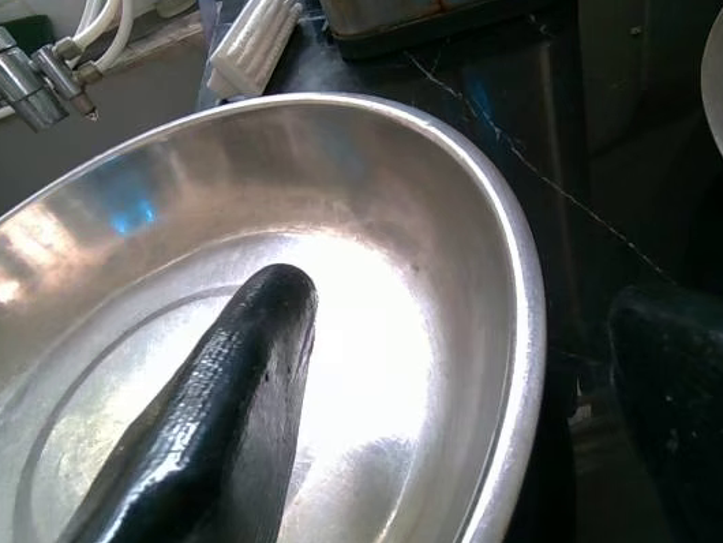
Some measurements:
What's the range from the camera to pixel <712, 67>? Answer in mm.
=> ~114 mm
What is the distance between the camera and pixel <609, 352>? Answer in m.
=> ~0.113 m
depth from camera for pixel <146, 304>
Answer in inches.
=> ~7.4 in
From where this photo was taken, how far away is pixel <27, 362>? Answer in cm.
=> ~18.6 cm
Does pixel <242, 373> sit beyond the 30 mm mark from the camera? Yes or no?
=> Yes
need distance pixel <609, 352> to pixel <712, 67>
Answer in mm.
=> ~65 mm
